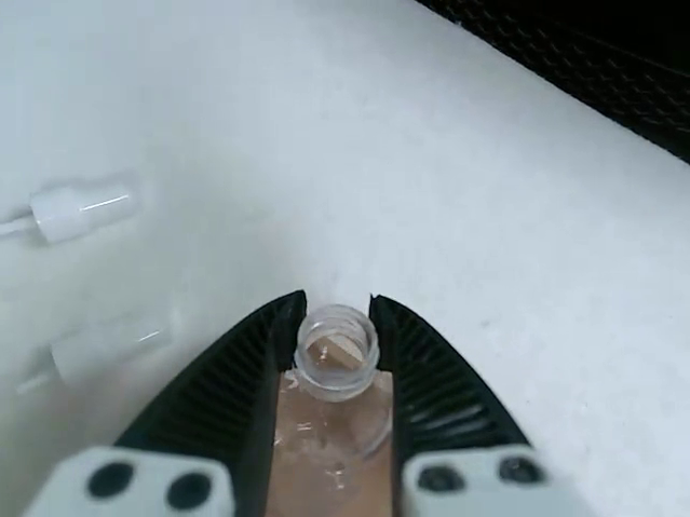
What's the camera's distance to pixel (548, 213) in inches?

~10.7 inches

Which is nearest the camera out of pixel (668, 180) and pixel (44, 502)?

pixel (44, 502)

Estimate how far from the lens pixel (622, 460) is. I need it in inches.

~8.9 inches

